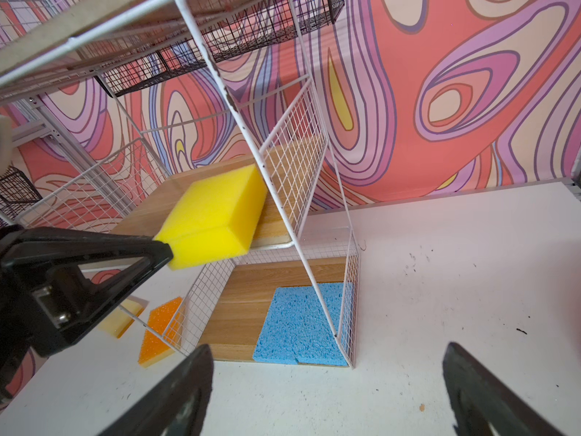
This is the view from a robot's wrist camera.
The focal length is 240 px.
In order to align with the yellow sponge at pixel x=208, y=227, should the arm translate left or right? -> left
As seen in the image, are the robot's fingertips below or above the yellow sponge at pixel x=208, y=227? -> below
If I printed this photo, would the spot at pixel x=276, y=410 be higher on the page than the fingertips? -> no
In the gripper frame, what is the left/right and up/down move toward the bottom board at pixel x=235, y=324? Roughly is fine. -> 6 in to the left / 11 in down
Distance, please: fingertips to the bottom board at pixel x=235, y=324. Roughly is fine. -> 16 in
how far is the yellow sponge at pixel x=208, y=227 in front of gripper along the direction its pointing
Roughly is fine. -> 4 in
